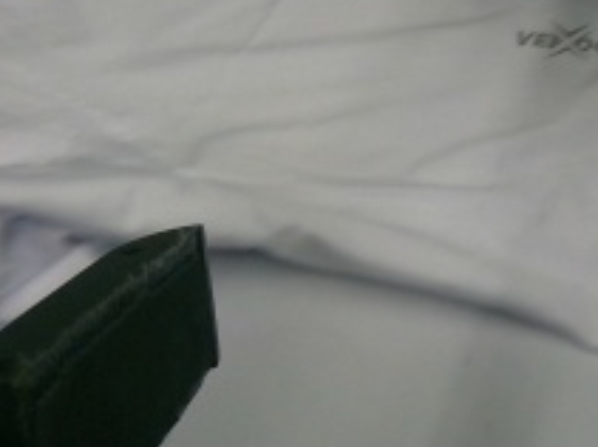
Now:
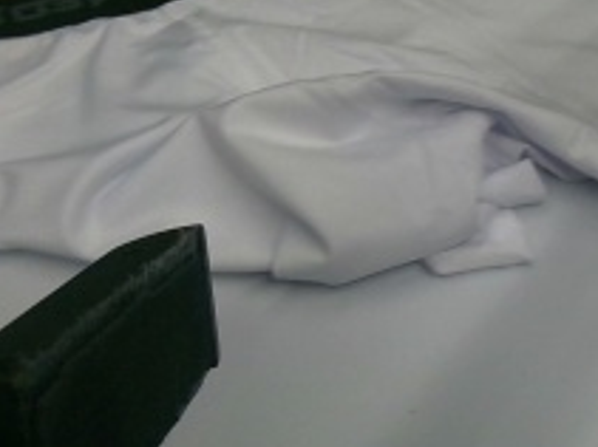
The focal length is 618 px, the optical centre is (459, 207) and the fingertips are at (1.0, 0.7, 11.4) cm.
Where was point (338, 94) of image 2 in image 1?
out of view
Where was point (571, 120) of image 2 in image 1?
[127, 178]
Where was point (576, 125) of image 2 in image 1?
[132, 185]
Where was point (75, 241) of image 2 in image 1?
out of view
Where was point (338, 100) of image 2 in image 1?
out of view
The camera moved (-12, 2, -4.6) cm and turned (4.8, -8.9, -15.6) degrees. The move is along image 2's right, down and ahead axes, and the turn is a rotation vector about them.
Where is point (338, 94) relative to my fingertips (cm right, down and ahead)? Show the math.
In image 1: out of view, so can't triangulate
Estimated depth ≈ 23.7 cm
Right of the camera = (x − centre x) × depth ÷ focal length = (338 − 459) × 23.7 ÷ 618 = -4.6 cm
Down from the camera = (y − centre y) × depth ÷ focal length = (94 − 207) × 23.7 ÷ 618 = -4.3 cm
From the fingertips = (right, down, depth) − fingertips = (-4.6, -4.3, 23.7) − (1.0, 0.7, 11.4) = (-5.6, -5.0, 12.3) cm
Would closing now pinch that exact spot? no
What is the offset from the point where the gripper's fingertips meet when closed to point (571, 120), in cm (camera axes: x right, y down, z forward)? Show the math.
In image 1: (127, 178)
Lens distortion: small
With the camera's turn undone = (127, 178) rotated by (-4.8, 8.9, 15.6) degrees = (254, 160)
Shift in x = 254 − 571 = -317 px
Pixels from centre = 254 − 459 = -205 px
Depth = (focal length × move right − pixels from centre × move ahead) ÷ shift = (618 × (-12) − (-205) × (-4.6)) ÷ (-317) = (-7416 − 943) ÷ (-317) = -8359 ÷ (-317) = 26.4 cm
Right of the camera = (x − centre x) × depth ÷ focal length = (571 − 459) × 26.4 ÷ 618 = 4.8 cm
Down from the camera = (y − centre y) × depth ÷ focal length = (120 − 207) × 26.4 ÷ 618 = -3.7 cm
From the fingertips = (right, down, depth) − fingertips = (4.8, -3.7, 26.4) − (1.0, 0.7, 11.4) = (3.8, -4.4, 15.0) cm
Would closing now pinch that exact spot? no
